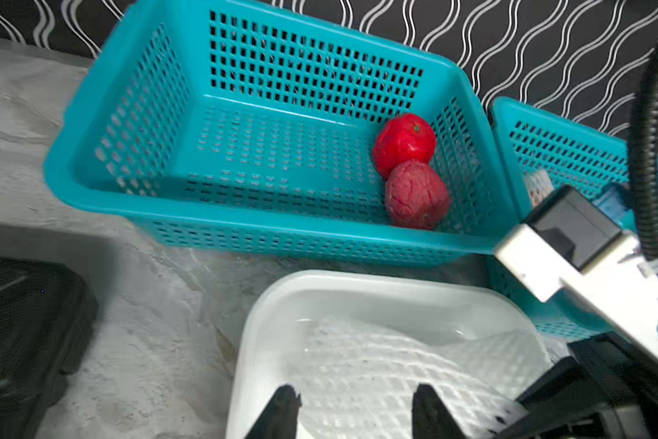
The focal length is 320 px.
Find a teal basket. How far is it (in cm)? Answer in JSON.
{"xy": [235, 102], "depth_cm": 39.5}
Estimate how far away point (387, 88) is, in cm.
40.6
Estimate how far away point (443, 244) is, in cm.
24.5
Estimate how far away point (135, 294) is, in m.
0.258
